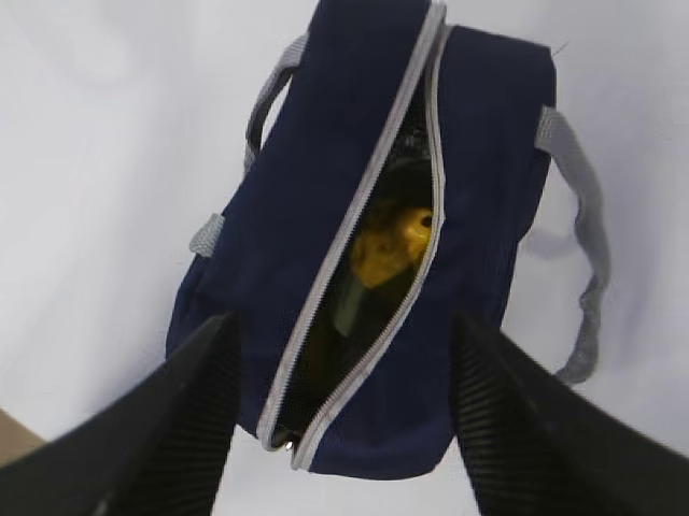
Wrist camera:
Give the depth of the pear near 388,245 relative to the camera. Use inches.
12.0 in
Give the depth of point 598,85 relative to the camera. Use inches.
17.3 in
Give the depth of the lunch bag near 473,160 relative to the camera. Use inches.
9.2 in
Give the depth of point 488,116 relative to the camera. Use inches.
9.2 in
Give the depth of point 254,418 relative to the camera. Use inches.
9.7 in
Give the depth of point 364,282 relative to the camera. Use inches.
13.0 in
